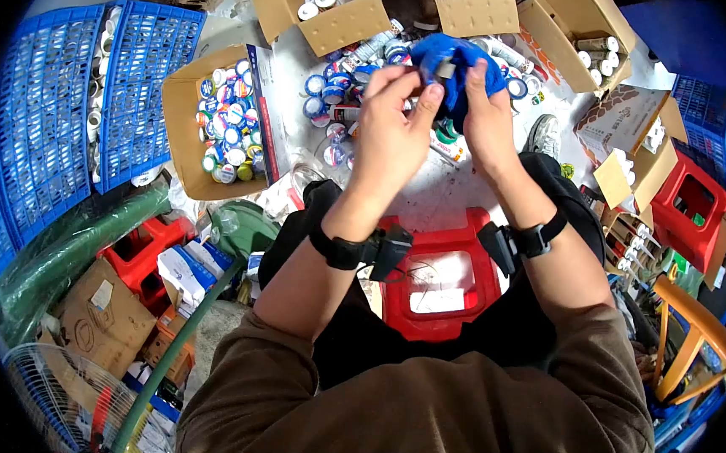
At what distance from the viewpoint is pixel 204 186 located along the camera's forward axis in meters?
0.815

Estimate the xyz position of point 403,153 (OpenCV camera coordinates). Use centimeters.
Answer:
(3.5, -6.5, 22.3)

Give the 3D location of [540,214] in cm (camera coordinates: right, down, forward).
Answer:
(19.5, -1.1, 23.8)

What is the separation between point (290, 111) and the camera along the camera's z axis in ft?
2.516

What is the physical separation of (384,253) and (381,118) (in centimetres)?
13.8

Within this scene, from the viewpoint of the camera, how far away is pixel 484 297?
0.576 m

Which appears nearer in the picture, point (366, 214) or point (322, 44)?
point (366, 214)

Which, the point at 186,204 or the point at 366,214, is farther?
the point at 186,204

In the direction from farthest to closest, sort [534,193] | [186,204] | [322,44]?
1. [186,204]
2. [322,44]
3. [534,193]

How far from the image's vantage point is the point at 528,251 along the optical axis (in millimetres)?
255

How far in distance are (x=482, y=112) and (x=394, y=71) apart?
0.348 feet

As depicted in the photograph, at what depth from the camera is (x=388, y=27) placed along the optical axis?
46.3 centimetres

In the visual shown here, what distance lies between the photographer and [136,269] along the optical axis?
2.593ft

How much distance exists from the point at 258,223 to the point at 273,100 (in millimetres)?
473

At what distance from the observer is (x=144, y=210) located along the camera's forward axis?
85.0 centimetres

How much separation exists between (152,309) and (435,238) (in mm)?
1669

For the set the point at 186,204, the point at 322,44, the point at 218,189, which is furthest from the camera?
the point at 186,204

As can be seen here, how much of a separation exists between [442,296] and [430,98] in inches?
38.70

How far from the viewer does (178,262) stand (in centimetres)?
85.3

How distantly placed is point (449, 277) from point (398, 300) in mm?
490

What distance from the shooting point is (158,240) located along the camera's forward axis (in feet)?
3.077

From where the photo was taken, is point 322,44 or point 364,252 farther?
point 322,44

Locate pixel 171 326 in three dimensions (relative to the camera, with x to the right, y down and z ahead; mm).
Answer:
(-966, 518, 972)
